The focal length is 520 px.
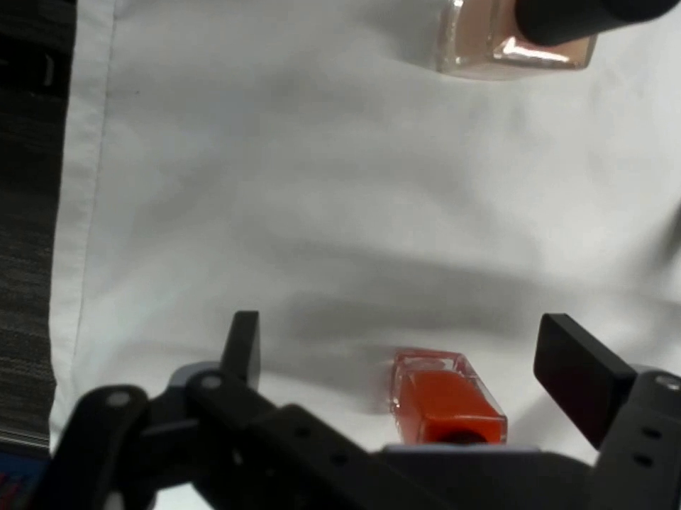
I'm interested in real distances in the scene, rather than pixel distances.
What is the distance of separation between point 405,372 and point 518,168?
0.264 feet

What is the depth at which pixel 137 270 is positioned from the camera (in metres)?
0.176

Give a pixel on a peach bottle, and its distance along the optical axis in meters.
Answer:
[519, 42], 0.126 meters

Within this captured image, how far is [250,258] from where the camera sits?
0.587 feet

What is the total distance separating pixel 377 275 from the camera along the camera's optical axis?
0.185 m

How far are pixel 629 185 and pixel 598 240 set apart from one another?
0.021m

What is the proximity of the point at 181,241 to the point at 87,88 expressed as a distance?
56 mm

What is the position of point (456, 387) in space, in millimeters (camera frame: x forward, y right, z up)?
(174, 38, -44)

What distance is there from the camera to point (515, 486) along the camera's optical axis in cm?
8.9

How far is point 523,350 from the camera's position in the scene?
19.8 centimetres

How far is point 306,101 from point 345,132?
0.016 m

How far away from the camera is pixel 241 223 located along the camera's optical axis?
17.5 cm

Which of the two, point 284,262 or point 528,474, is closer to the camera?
point 528,474

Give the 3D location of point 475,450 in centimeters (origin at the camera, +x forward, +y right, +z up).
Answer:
(9.9, 2.5, -3.6)

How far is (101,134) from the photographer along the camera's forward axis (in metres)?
0.162

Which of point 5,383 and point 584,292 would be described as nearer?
point 584,292

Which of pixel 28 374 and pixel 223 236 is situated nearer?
pixel 223 236

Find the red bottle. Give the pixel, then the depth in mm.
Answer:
(448,404), 165 mm

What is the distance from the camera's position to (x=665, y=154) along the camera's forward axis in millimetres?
182
